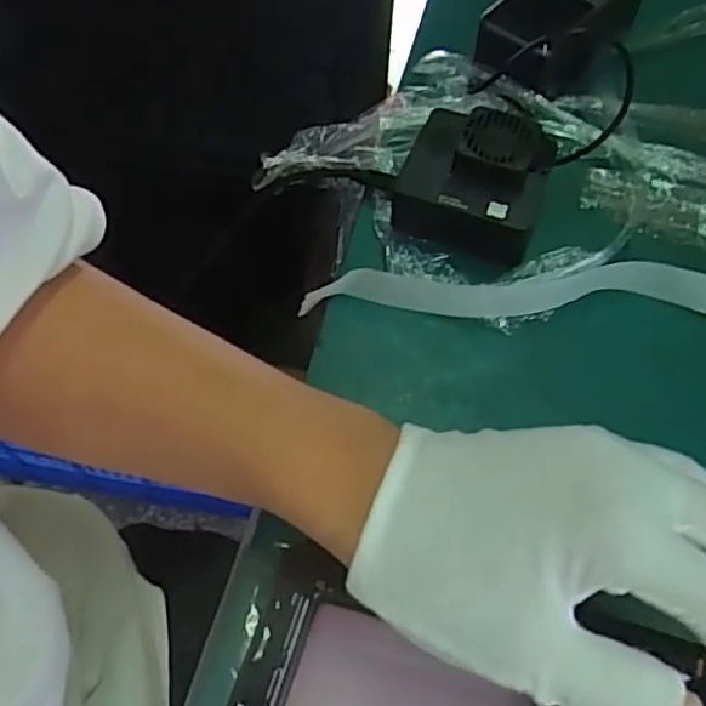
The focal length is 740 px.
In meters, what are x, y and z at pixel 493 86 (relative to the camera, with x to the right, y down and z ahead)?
(0.081, -0.153, 0.425)

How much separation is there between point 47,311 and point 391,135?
259 mm

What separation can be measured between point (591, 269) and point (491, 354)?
0.068 meters

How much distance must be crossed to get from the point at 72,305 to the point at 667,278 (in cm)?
30.2

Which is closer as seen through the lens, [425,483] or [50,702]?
[425,483]

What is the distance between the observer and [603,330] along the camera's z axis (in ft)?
1.286

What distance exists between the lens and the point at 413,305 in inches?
15.32

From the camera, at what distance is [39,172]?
0.871 feet

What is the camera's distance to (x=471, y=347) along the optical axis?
0.390 meters

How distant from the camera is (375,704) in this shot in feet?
0.898

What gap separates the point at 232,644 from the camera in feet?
1.052

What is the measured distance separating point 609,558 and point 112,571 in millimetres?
292

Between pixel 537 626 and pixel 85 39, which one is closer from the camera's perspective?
pixel 537 626

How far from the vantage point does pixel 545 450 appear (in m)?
0.240

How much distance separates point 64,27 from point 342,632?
0.763 meters

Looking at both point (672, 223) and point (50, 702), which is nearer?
point (50, 702)

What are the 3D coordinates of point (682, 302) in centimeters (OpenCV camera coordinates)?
(18.0, -2.7, 40.2)

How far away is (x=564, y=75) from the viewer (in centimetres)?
48.1

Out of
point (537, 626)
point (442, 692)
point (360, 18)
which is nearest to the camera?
point (537, 626)

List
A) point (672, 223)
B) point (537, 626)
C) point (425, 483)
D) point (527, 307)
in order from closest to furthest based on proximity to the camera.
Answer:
point (537, 626) → point (425, 483) → point (527, 307) → point (672, 223)

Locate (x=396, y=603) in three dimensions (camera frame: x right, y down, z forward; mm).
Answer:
(13, 77, 225)

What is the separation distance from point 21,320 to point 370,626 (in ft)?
0.570

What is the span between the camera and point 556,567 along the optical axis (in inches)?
8.38
